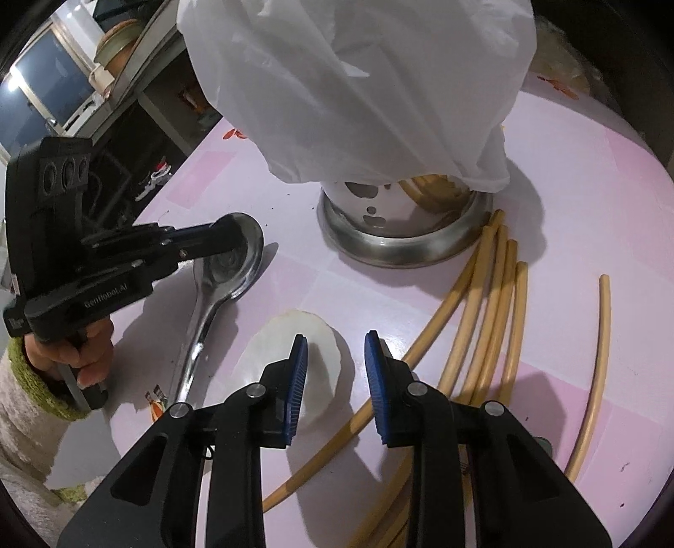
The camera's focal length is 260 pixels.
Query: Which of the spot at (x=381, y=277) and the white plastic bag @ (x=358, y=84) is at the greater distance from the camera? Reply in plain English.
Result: The spot at (x=381, y=277) is more distant.
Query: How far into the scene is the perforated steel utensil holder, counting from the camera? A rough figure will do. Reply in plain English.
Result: 13 cm, roughly.
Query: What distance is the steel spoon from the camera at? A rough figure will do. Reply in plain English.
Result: About 17 cm.
